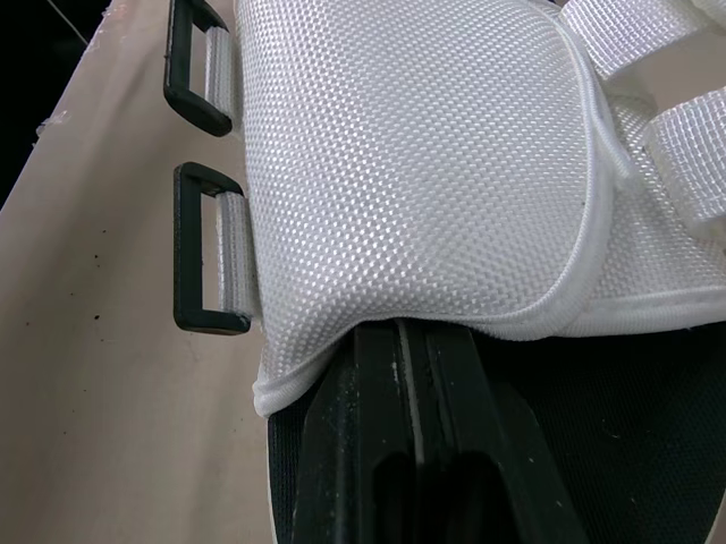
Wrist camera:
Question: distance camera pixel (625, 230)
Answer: About 3.4 in

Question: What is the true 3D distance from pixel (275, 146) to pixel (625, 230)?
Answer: About 2.8 in

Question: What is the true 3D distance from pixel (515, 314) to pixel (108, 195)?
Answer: About 6.4 in

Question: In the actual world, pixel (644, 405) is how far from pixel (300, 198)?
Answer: About 3.2 in

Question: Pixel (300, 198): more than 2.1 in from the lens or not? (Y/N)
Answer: Y

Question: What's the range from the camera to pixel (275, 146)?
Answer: About 3.6 in

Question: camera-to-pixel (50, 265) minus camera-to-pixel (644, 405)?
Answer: About 2.7 in

